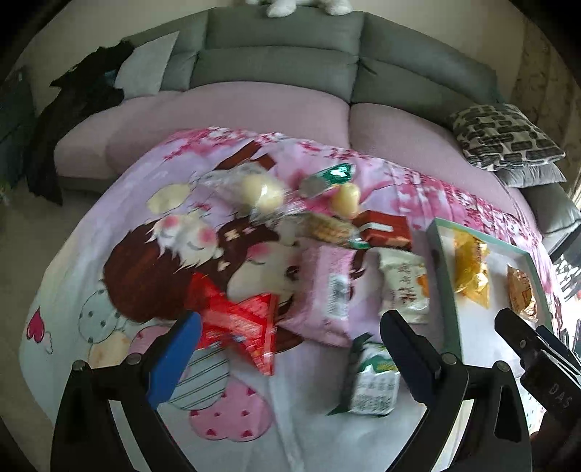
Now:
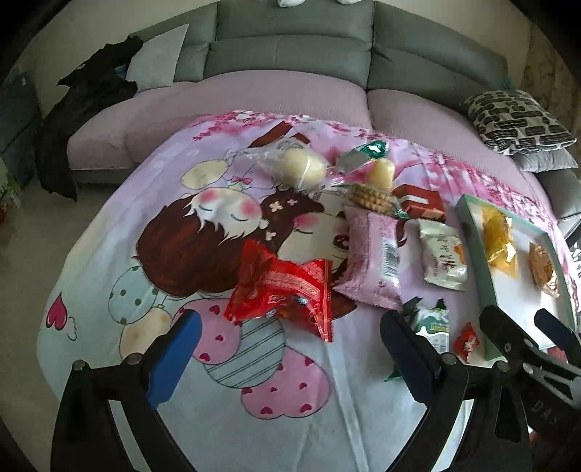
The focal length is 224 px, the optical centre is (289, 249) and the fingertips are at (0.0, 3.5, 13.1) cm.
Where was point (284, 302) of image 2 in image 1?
[223, 337]
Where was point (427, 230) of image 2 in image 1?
[388, 260]
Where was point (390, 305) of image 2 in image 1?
[337, 342]
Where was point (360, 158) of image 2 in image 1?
[321, 184]
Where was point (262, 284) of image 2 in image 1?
[200, 320]
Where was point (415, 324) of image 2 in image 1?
[360, 363]
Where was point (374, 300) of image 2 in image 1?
[319, 336]
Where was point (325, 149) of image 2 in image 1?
[289, 172]
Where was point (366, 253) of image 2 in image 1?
[310, 291]
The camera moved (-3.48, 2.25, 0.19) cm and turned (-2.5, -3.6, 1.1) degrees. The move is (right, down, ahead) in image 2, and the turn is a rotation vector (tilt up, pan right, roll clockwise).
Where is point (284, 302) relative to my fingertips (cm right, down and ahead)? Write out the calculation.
In image 1: (223, 337)
Lens distortion: too large to triangulate
Depth by eye ≈ 15.7 cm
Right of the camera = (x − centre x) × depth / focal length = (284 − 289) × 15.7 / 224 = -0.4 cm
Down from the camera = (y − centre y) × depth / focal length = (302 − 249) × 15.7 / 224 = 3.7 cm
Offset = (right, down, depth) − fingertips = (-0.4, 3.7, 15.7) − (0.0, 3.5, 13.1) = (-0.4, 0.2, 2.6) cm
Between the fingers? no
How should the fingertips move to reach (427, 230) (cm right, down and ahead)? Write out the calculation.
In image 1: (388, 260)
Lens distortion: too large to triangulate
Depth by eye ≈ 22.6 cm
Right of the camera ≈ 16.2 cm
Down from the camera ≈ -2.2 cm
Offset = (right, down, depth) − fingertips = (16.2, -2.2, 22.6) − (0.0, 3.5, 13.1) = (16.2, -5.7, 9.5) cm
Between the fingers? no
